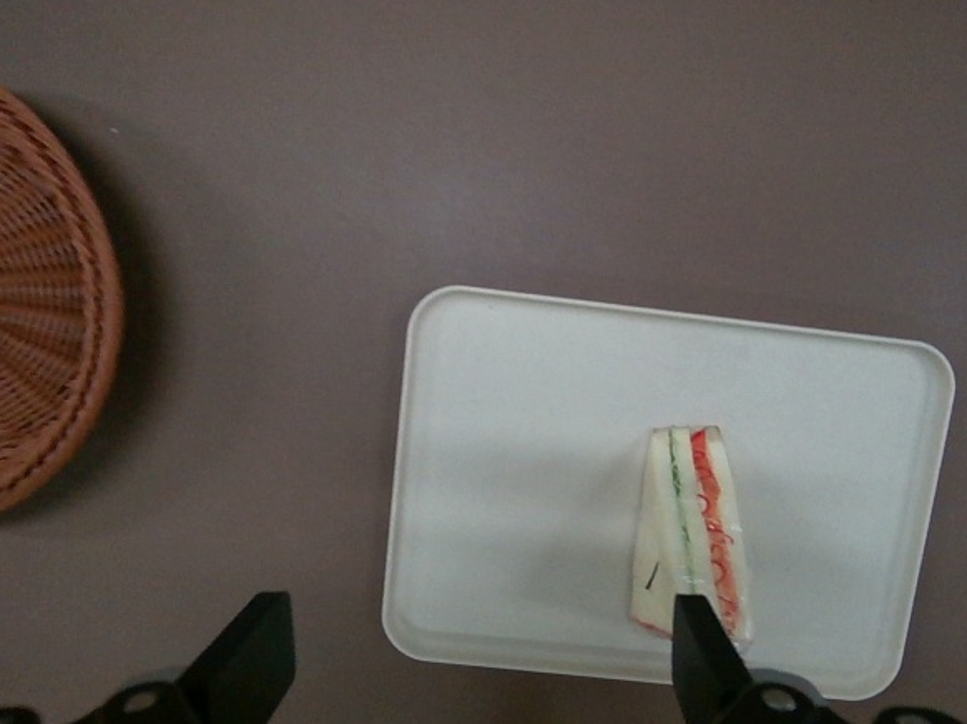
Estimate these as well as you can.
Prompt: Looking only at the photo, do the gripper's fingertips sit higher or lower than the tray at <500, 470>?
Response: lower

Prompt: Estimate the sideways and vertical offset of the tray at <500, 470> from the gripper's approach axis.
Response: 0.4 inches to the left, then 1.9 inches down

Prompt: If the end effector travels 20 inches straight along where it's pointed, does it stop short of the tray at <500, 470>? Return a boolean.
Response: false

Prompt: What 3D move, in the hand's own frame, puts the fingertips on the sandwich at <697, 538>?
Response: 4.4 inches to the right, then 2.8 inches down, then 8.6 inches forward

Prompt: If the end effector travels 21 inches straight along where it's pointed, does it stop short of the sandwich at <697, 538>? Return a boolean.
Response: false

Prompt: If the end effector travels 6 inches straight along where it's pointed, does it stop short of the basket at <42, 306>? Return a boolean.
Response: true

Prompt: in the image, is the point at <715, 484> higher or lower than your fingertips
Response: higher

